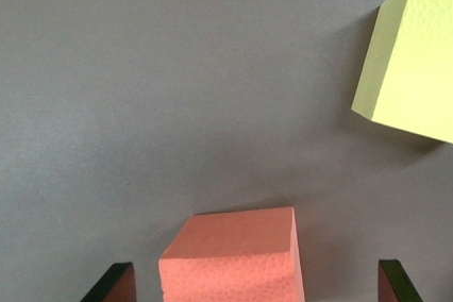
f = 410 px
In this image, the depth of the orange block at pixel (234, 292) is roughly 0.178 m.
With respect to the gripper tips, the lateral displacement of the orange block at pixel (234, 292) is 0.011 m left.
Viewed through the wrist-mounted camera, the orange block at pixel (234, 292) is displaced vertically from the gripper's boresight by 0.017 m down.
